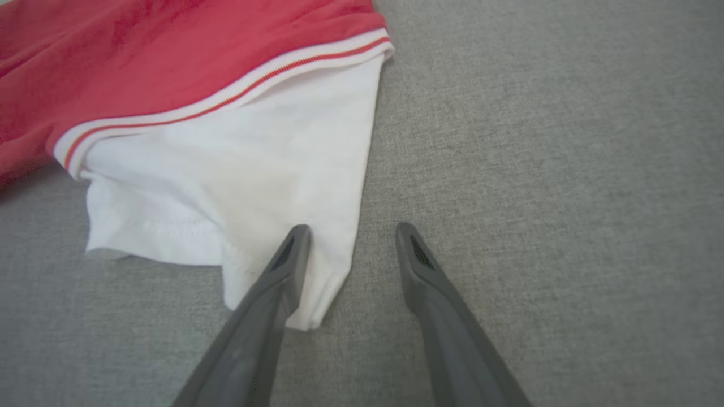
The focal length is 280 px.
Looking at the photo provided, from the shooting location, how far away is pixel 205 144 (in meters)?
0.12

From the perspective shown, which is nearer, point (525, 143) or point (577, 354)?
point (577, 354)

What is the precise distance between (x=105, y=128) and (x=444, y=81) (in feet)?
0.50

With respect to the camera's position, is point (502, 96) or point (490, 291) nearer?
point (490, 291)

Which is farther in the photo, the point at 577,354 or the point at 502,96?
the point at 502,96

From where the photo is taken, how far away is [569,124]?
10.5 cm

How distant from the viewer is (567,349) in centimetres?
7.9

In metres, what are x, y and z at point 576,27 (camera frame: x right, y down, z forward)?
(0.101, -0.095, 0.126)

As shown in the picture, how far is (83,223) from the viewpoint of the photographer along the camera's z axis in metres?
0.14

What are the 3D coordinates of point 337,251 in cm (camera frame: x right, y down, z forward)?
(-1.0, 1.0, 10.3)

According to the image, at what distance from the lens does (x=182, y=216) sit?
113 millimetres

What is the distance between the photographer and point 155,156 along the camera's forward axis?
11.3 centimetres

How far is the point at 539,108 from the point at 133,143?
17.1 cm

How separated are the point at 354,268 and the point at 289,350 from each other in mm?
35

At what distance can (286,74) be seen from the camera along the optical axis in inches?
4.94

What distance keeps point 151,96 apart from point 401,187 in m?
0.14

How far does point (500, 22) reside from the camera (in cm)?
13.6

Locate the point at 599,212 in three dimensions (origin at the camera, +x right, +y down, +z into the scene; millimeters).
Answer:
(78, -4, 90)

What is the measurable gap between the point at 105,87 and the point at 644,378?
10.84 inches

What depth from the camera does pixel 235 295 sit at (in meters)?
0.10

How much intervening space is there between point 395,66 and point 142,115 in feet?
0.41
